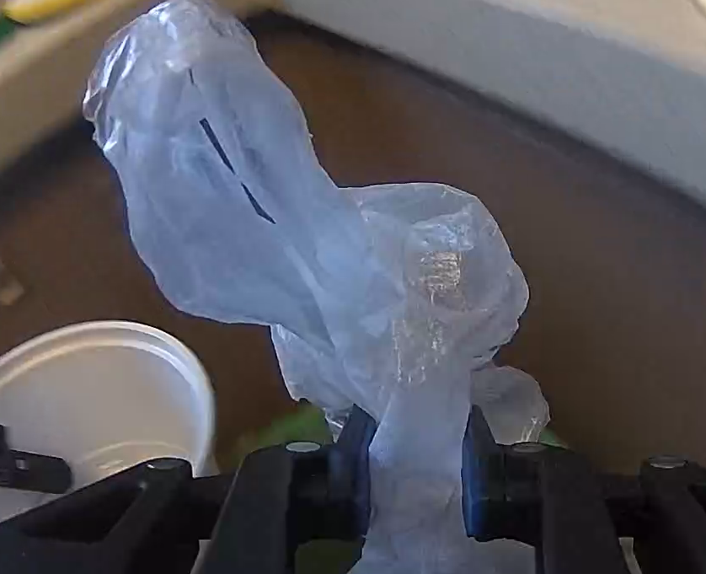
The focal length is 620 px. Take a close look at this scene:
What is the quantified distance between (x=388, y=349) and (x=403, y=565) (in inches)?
1.57

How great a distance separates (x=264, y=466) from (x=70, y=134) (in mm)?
388

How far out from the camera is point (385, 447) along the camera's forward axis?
0.356 feet

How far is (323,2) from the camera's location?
328 millimetres

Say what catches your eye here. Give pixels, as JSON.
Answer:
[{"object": "crumpled clear plastic bag", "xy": [305, 239]}]

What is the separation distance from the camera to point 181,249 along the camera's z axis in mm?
121

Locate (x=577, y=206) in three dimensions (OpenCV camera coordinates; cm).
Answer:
(11.0, -3.9, 29.4)

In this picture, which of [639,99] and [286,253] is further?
[639,99]

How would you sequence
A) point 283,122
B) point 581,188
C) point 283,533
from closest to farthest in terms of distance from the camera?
1. point 283,533
2. point 283,122
3. point 581,188

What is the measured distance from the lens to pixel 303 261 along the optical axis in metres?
0.119

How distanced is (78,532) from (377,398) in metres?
0.059

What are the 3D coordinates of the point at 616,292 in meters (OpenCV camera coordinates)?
(0.136, 0.004, 0.304)

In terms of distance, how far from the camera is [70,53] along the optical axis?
35.6 centimetres

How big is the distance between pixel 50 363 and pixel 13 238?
0.155 meters

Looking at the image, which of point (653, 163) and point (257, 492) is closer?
point (257, 492)

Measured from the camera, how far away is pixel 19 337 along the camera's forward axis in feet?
1.478

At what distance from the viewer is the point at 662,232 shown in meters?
0.252

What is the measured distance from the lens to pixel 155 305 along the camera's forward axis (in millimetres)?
498
